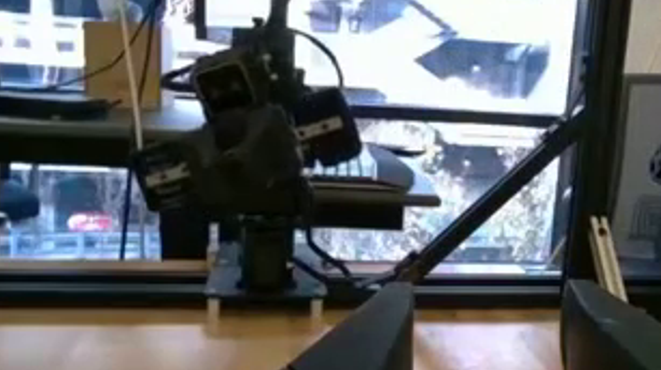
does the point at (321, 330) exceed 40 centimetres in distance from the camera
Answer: Yes.
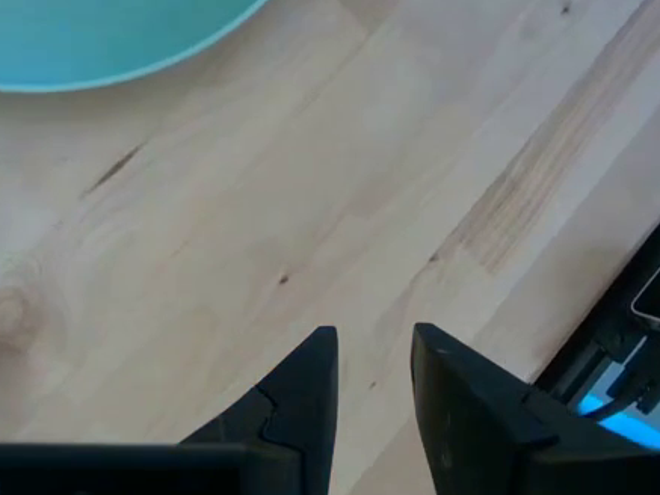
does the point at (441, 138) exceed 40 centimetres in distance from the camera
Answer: No.
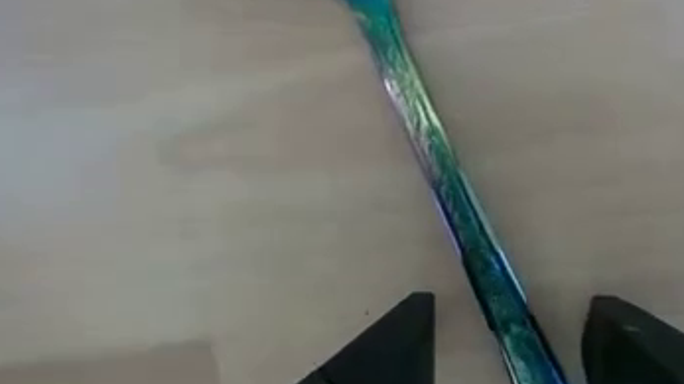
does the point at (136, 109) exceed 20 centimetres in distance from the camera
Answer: No.
